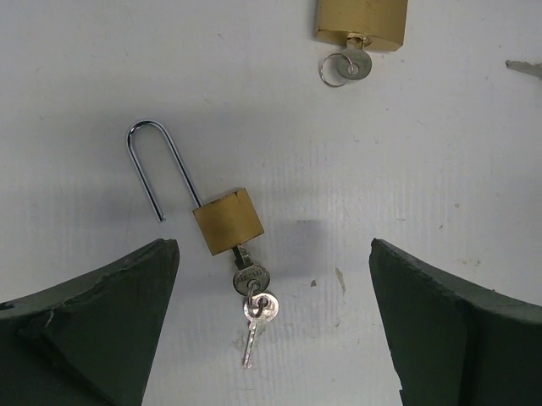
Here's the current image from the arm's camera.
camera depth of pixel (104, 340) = 88 millimeters
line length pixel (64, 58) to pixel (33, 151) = 50 millimeters
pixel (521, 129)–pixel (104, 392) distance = 254 millimeters
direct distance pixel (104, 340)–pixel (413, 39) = 213 millimeters
